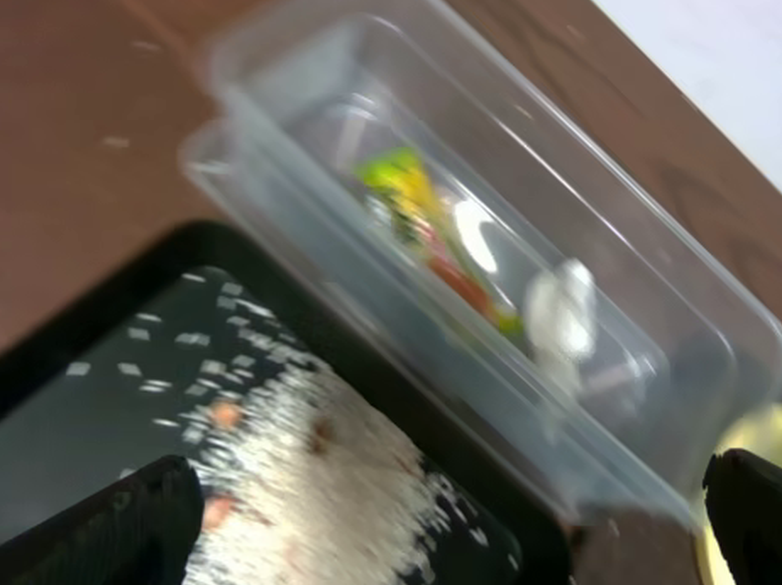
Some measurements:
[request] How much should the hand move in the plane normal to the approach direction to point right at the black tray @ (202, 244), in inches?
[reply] left by 5.4 inches, then down by 1.4 inches
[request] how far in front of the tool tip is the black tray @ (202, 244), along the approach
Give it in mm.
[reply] around 211 millimetres
